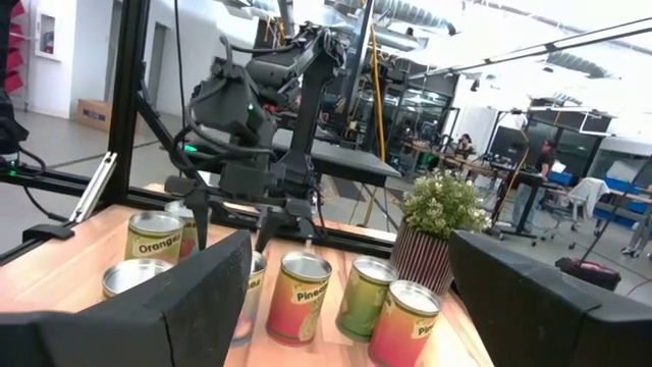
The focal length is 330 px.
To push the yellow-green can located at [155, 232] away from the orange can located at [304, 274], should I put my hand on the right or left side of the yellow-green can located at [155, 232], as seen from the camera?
Right
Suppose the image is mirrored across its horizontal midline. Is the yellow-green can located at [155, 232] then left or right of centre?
Left
